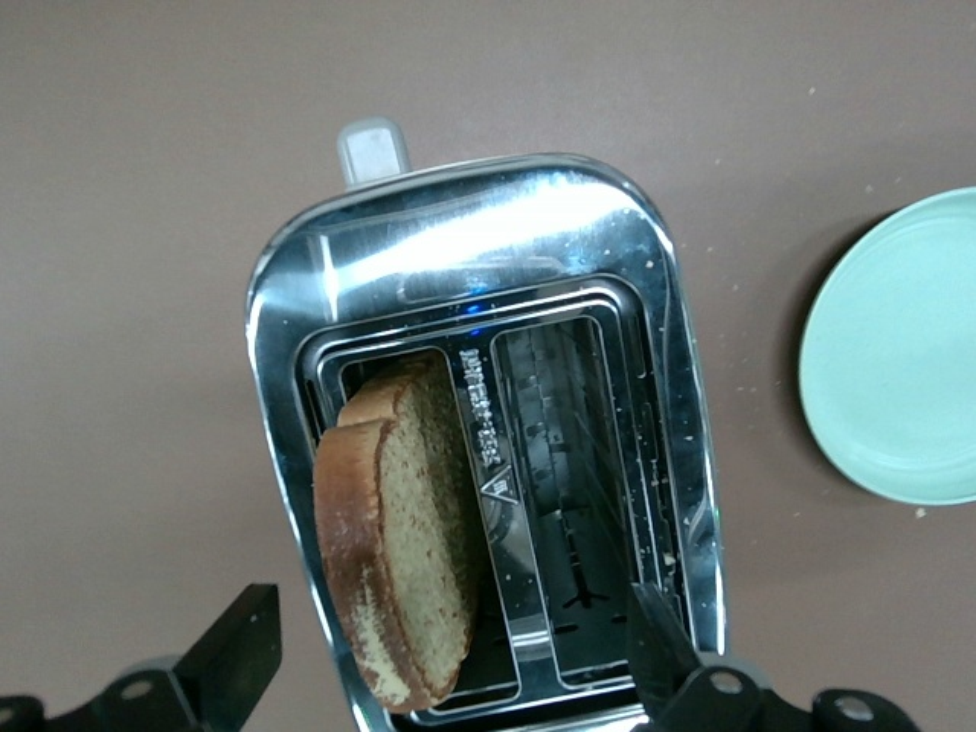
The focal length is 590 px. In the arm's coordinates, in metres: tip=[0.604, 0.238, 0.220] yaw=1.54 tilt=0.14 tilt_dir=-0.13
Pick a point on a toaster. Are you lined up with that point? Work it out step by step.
Toaster: pixel (526, 267)
Spot straight below the gripper: (469, 481)
Offset right in the picture ≈ 0.023 m
Offset up in the picture ≈ 0.087 m
Picture right, in the arm's axes = (cos(yaw), sin(yaw)) = (cos(1.54), sin(1.54)) = (0.031, 1.000)
Picture up, in the arm's axes = (-sin(yaw), cos(yaw)) = (-1.000, 0.031)
Move = offset right × picture right + offset up × picture up = 0.023 × (0.031, 1.000) + 0.087 × (-1.000, 0.031) = (-0.086, 0.026) m
Target = tip + move = (0.604, 0.238) + (-0.086, 0.026) = (0.518, 0.264) m
Distance to move = √((-0.086)² + 0.026²) = 0.090 m
Lined up (within 0.02 m)? 0.090 ≥ 0.02, so no
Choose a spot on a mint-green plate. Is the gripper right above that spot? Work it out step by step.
Mint-green plate: pixel (889, 336)
Spot straight below the gripper: (469, 481)
Offset right in the picture ≈ 0.264 m
Offset up in the picture ≈ 0.030 m
Picture right, in the arm's axes = (cos(yaw), sin(yaw)) = (cos(1.54), sin(1.54)) = (0.031, 1.000)
Picture up, in the arm's axes = (-sin(yaw), cos(yaw)) = (-1.000, 0.031)
Move = offset right × picture right + offset up × picture up = 0.264 × (0.031, 1.000) + 0.030 × (-1.000, 0.031) = (-0.022, 0.265) m
Target = tip + move = (0.604, 0.238) + (-0.022, 0.265) = (0.582, 0.503) m
Distance to move = √((-0.022)² + 0.265²) = 0.266 m
Lined up (within 0.02 m)? 0.266 ≥ 0.02, so no
